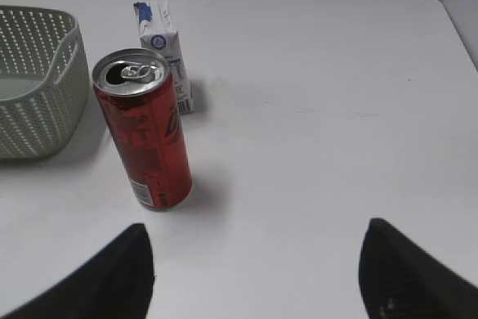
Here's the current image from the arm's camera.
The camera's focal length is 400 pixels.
remaining stroke from the gripper tips to the cola seen at column 145, row 131:
7.0 inches
the cola seen at column 145, row 131 offset left or right of the jaws:
3.1 inches left
